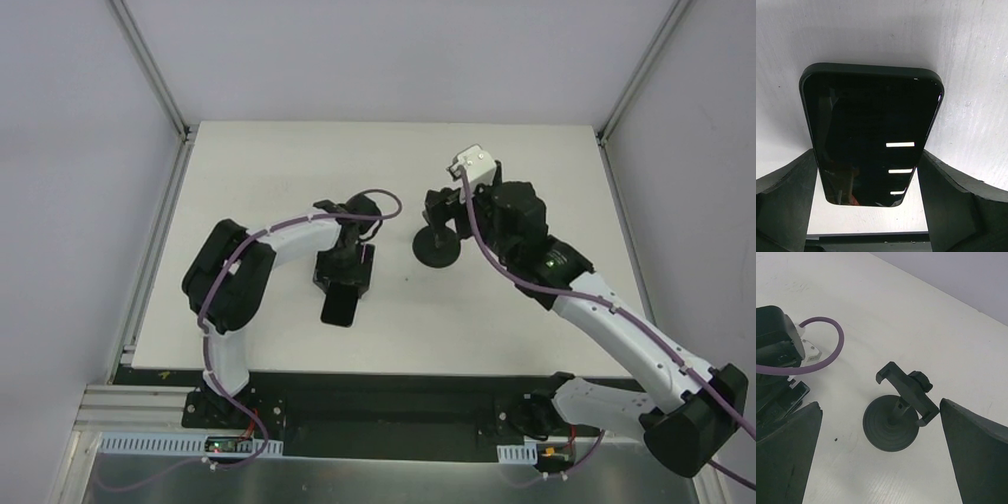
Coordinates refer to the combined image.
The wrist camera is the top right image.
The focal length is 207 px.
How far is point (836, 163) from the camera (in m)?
0.136
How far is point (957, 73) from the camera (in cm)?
9.8
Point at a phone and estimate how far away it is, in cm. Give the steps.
Position in the image: (872, 134)
Endpoints: (809, 132), (927, 138)
Apparent size = √((927 − 809)² + (138 − 132)²) = 118 px
Actual size ≈ 6.6 cm
Depth = focal length × actual size ÷ apparent size = 207 × 6.6 ÷ 118 = 11.6 cm
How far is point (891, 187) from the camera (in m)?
0.156
